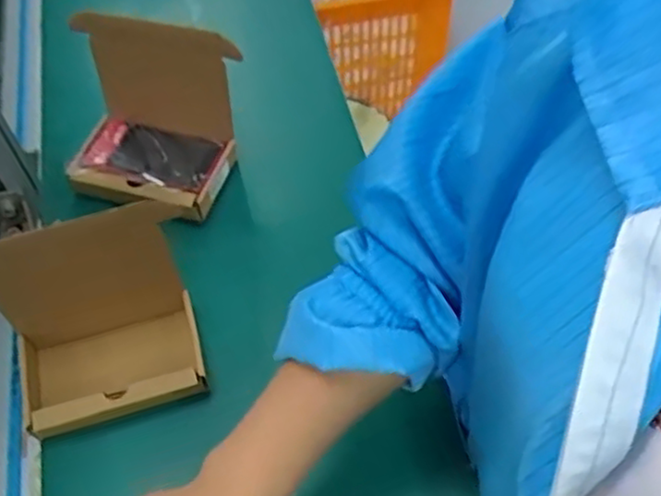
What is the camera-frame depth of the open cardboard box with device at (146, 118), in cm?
60.9
